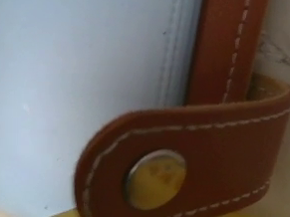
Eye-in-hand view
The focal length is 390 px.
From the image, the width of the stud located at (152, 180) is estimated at 11 mm.
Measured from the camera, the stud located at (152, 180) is 61 mm away.
